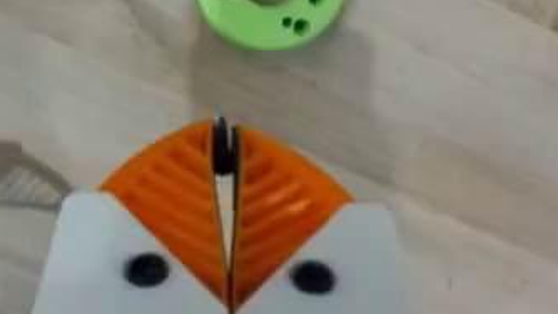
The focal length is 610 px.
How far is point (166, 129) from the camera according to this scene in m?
0.39

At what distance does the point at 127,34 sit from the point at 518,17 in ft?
0.79

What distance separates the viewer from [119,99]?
0.38 metres

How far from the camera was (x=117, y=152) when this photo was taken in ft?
1.28

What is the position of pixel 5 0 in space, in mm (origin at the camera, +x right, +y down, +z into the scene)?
(-164, -93, 346)

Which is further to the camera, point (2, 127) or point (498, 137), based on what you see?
point (498, 137)

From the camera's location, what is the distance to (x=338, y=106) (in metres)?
0.39

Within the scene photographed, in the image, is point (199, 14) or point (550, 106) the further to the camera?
point (550, 106)

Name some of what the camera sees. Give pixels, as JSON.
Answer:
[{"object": "thin dark screw", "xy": [221, 146]}]

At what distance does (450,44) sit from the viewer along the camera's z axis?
38.6 cm

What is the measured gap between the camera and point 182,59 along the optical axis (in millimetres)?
371

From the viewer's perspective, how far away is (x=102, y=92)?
1.227 ft

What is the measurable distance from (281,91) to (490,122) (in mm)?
137

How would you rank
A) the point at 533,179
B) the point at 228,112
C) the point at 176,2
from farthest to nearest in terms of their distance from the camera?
the point at 533,179 > the point at 228,112 > the point at 176,2

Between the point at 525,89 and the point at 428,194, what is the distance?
9.1cm

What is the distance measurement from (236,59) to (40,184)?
15.4 centimetres

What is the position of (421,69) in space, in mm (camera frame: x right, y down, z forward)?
(89, -56, 390)

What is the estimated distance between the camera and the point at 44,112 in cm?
37.5
